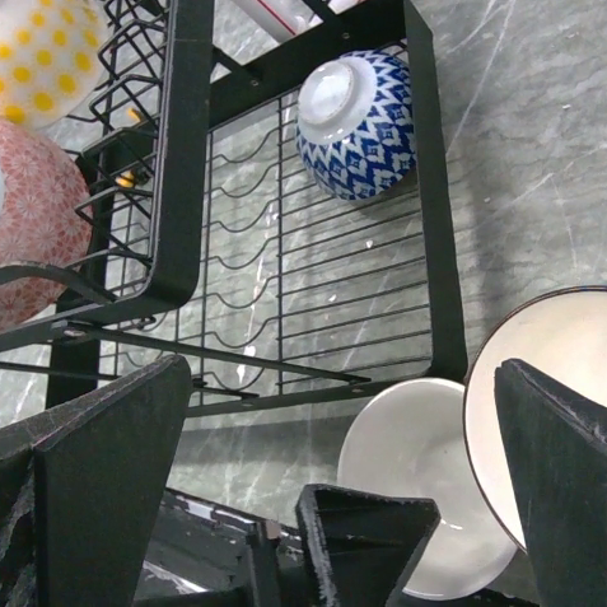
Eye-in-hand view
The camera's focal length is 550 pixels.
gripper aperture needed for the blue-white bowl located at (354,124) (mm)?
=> 85 millimetres
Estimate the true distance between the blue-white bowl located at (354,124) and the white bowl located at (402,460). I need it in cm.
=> 22.9 centimetres
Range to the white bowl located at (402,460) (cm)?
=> 36.6 centimetres
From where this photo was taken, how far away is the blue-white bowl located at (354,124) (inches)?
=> 14.9 inches
